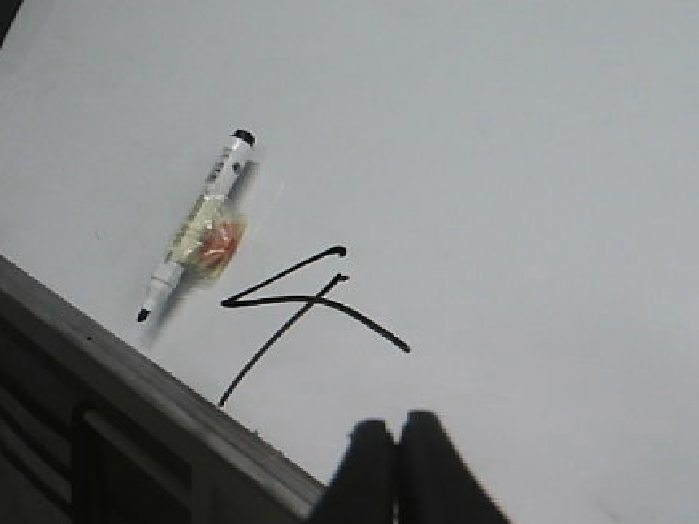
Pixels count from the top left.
Query: Depth estimate for point (396,367), please. (in inches) Round it.
Result: Judging by eye, point (396,367) is 15 in from the camera.
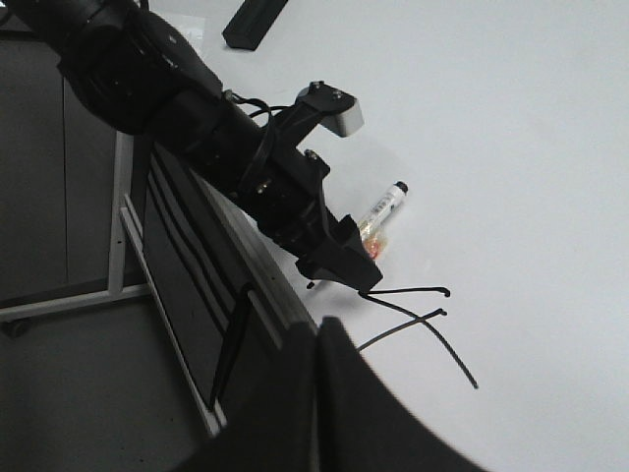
Query: Depth estimate for point (443,329), please. (in inches) Round it.
Result: Judging by eye, point (443,329) is 15 in from the camera.
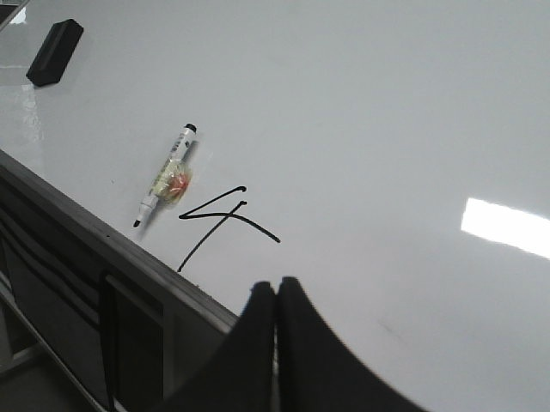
Query: Depth estimate for point (21,106), please. (in inches) Round it.
Result: Judging by eye, point (21,106) is 27 in from the camera.
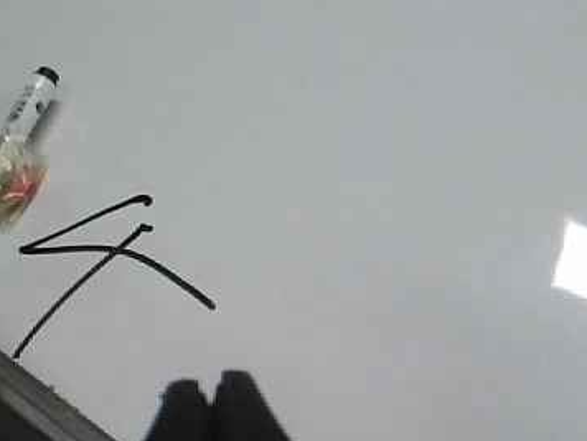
Query: Depth estimate for point (531,25), please. (in inches) Round it.
Result: Judging by eye, point (531,25) is 16 in from the camera.
